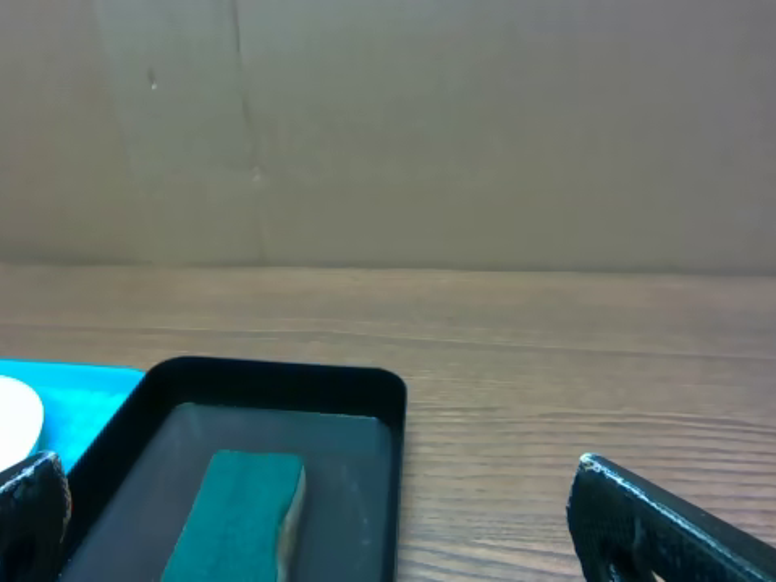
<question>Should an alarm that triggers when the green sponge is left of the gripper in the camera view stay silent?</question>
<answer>no</answer>
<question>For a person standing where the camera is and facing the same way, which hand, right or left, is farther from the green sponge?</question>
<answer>right</answer>
